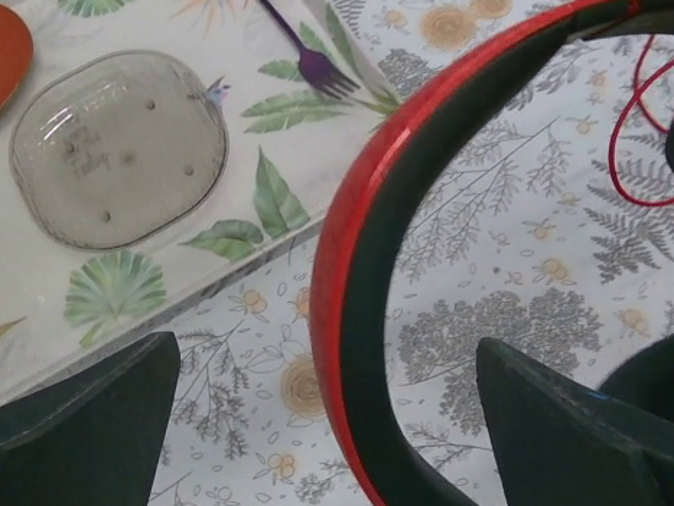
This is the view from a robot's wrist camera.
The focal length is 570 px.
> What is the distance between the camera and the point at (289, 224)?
0.392 m.
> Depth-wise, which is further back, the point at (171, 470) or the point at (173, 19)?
The point at (173, 19).
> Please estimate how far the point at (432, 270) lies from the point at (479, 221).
0.049 m.
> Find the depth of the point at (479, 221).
0.393 m.
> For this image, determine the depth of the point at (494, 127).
0.415 m.
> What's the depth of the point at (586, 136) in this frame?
0.410 m.
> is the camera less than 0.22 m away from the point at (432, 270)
No.
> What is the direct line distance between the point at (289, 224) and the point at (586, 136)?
0.222 m.
